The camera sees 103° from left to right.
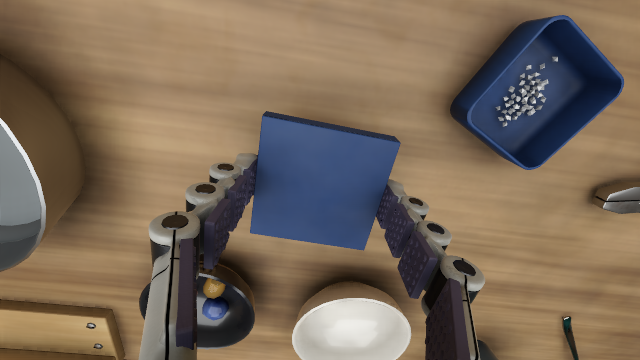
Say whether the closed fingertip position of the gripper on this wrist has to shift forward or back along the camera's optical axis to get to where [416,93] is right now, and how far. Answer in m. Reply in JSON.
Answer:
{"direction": "forward", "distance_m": 0.030}

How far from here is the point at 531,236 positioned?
9.21 inches

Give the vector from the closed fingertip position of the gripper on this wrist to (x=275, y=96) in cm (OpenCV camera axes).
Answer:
(-3.0, -6.6, 3.0)

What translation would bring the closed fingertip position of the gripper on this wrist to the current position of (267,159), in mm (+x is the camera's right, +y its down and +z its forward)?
(-29, -20, -7)

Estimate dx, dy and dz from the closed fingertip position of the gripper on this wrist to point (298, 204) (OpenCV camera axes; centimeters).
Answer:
(-1.2, 0.6, 0.5)

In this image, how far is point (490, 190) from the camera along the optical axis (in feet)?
0.70

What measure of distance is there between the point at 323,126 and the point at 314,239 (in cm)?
7.3

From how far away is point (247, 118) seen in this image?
18.5cm

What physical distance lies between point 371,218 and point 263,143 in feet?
0.26

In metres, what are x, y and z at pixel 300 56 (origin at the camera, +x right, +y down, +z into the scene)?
(-0.013, -0.081, 0.169)

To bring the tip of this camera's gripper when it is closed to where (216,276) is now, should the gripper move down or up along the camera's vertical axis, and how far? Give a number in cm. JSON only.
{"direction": "down", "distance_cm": 7.1}

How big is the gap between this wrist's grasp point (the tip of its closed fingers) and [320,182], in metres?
0.007

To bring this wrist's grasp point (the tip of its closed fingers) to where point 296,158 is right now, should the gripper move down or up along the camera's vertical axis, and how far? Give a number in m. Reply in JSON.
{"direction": "up", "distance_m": 0.020}

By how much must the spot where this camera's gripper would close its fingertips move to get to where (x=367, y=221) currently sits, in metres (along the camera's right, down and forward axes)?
(0.030, 0.018, 0.011)

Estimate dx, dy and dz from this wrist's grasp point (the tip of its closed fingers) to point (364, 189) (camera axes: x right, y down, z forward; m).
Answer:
(0.026, -0.003, 0.002)

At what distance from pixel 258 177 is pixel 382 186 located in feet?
0.23

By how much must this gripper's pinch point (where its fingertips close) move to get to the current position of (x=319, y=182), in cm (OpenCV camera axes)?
(0.0, -0.7, -0.1)

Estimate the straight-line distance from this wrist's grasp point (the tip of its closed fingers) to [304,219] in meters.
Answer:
0.02

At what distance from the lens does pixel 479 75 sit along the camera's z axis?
166mm

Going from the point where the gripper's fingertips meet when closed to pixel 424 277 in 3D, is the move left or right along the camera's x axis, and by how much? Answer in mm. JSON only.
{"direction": "right", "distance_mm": 41}
